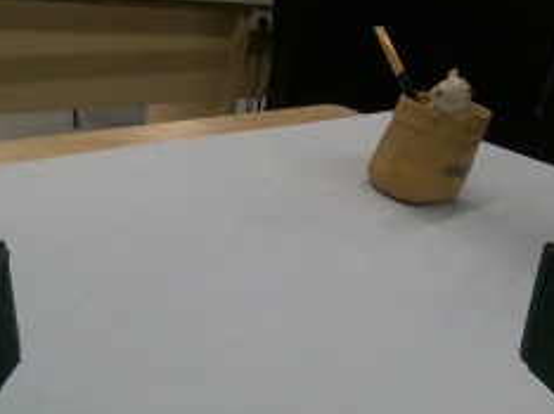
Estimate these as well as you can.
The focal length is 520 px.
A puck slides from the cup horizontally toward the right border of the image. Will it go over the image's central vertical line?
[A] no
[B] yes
[A]
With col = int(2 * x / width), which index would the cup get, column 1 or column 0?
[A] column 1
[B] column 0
[A]
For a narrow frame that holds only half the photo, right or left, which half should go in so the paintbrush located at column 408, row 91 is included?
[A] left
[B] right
[B]
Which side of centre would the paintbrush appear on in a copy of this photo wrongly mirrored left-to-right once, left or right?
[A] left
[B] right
[A]
